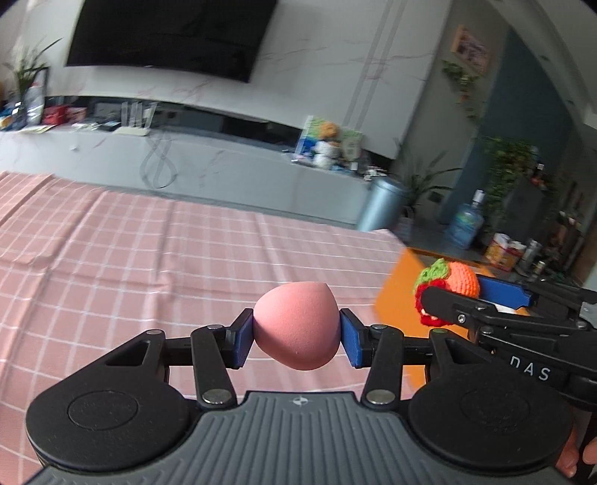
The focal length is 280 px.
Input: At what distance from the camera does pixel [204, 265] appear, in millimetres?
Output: approximately 399 millimetres
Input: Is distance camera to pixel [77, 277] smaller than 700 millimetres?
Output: yes
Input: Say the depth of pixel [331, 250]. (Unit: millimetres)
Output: approximately 562 millimetres
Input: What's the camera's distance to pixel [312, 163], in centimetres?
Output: approximately 167.3 centimetres
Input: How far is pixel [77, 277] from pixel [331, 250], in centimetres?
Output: approximately 45.7 centimetres
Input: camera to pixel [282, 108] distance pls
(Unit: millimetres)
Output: approximately 1574 millimetres
